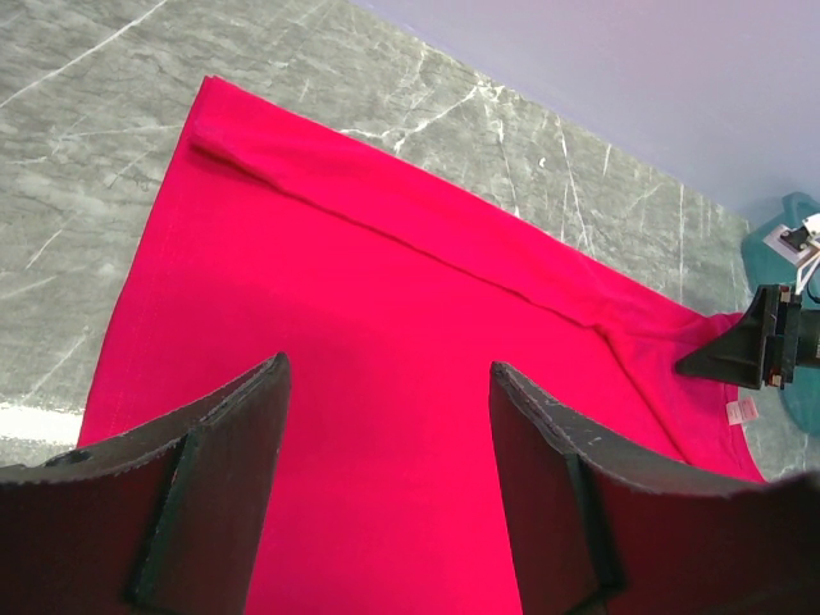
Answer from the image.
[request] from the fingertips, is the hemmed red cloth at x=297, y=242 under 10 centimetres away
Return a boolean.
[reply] False
